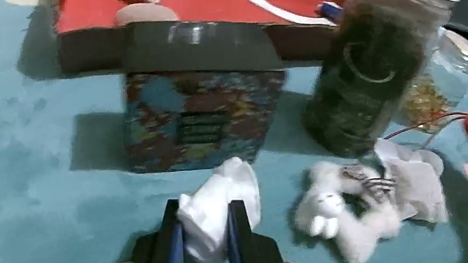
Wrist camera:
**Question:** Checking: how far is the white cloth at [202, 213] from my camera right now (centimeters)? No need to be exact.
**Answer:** The camera is 10 centimeters from the white cloth at [202, 213].

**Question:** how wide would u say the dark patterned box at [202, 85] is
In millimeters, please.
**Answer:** 64 millimeters, roughly.

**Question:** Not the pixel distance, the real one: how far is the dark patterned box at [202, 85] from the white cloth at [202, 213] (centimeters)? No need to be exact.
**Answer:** Best guess: 5 centimeters.

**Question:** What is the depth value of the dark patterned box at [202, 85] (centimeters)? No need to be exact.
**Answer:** The depth is 13 centimeters.

